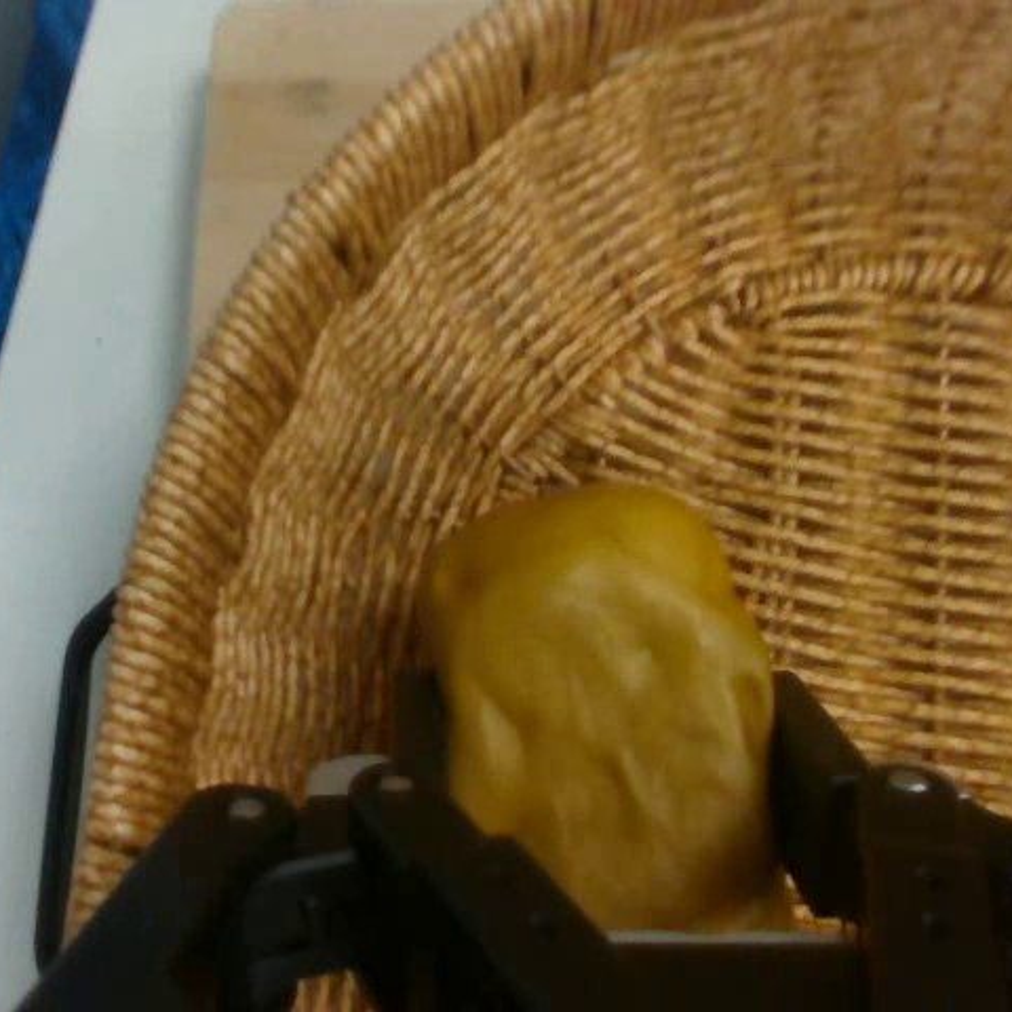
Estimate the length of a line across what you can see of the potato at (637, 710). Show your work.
Real size ≈ 4.1 cm
Edges: (448, 727), (771, 698)
Apparent size = √((771 − 448)² + (727 − 698)²) = 324 px
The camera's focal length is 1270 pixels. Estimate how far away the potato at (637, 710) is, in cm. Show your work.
Depth = focal length × real size / apparent size = 1270 × 4.1 / 324 = 16.1 cm
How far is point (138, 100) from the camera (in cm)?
28.7
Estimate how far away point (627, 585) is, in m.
0.17
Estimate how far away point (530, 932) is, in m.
0.10
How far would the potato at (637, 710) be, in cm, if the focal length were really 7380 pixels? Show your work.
Depth = focal length × real size / apparent size = 7380 × 4.1 / 324 = 93.4 cm
